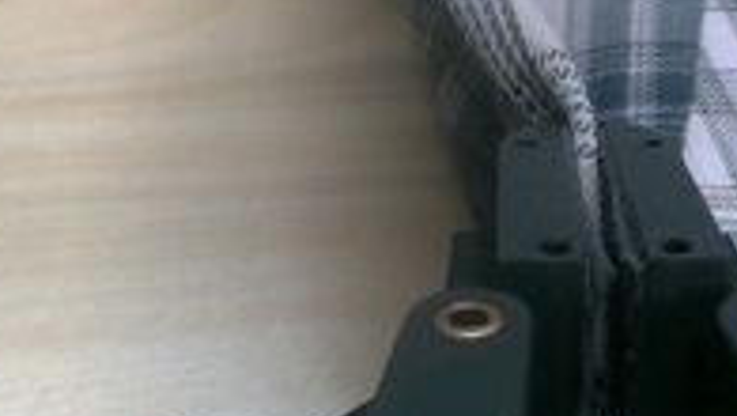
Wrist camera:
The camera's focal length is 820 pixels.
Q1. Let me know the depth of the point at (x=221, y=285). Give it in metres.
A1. About 0.174 metres from the camera.

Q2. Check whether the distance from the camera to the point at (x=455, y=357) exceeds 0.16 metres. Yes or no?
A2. no

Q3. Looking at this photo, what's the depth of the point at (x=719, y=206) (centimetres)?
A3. About 19.6 centimetres from the camera.

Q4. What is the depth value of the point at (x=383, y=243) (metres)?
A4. 0.183 metres from the camera.

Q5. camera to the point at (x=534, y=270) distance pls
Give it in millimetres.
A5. Depth: 77 millimetres.

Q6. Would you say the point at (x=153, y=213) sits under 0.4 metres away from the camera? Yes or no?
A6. yes

